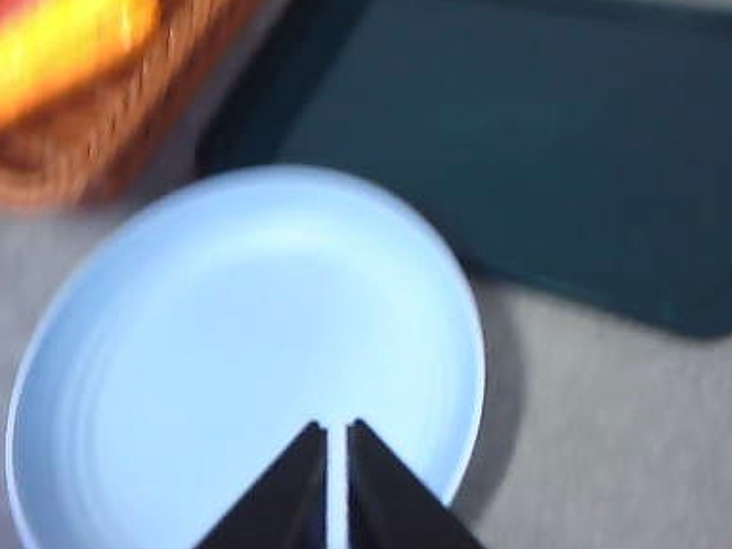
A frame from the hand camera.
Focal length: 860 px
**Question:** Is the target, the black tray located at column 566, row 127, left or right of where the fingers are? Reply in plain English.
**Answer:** To line up with the black tray located at column 566, row 127, the gripper must shift right.

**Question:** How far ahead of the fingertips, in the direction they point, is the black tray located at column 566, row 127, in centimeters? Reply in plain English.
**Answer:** The black tray located at column 566, row 127 lies ahead of the gripper tips, along the gripper axis, by 26.3 centimeters.

